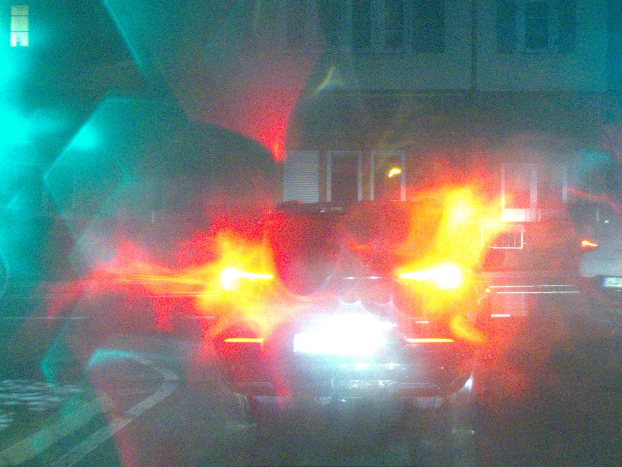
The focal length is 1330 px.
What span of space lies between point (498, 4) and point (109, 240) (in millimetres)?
10252

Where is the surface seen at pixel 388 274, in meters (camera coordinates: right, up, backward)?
(0.48, -0.26, -8.33)

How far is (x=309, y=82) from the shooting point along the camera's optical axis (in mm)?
30425

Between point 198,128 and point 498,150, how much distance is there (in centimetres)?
689

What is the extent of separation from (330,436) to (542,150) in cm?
2309

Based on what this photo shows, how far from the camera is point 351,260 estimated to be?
8.36m

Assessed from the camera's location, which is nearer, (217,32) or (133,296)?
(133,296)

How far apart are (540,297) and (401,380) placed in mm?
19737

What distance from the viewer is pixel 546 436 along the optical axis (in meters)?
9.16

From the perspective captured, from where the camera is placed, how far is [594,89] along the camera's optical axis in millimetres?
30075

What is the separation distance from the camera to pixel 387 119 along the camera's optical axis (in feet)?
99.6

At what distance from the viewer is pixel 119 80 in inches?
1219

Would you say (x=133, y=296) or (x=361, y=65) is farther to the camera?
(x=361, y=65)

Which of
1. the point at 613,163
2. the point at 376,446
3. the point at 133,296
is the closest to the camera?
the point at 376,446

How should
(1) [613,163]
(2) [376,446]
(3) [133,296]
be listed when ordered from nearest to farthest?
1. (2) [376,446]
2. (3) [133,296]
3. (1) [613,163]

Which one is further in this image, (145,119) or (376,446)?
(145,119)

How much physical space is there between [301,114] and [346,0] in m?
2.83

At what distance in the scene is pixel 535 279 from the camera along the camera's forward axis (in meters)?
27.0

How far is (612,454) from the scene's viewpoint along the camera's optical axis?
858 cm

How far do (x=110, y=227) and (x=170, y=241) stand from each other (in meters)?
1.32

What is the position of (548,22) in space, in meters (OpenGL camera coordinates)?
(6.04, 5.33, -33.81)

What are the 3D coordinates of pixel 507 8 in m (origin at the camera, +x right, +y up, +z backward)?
(4.47, 5.09, -30.26)

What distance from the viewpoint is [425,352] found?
827 cm
